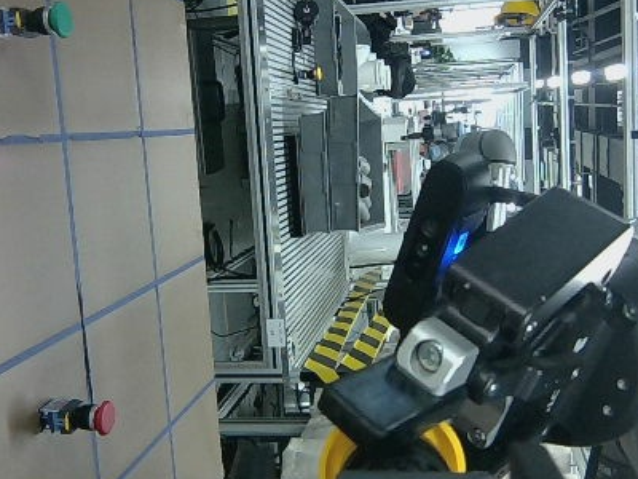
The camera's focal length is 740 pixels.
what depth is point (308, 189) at 7.4 ft
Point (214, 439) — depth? 4.8 ft
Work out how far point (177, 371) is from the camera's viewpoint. 4.2 ft
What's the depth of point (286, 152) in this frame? 6.9 ft
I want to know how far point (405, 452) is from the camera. 0.7 ft
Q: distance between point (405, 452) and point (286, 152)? 6.3 ft
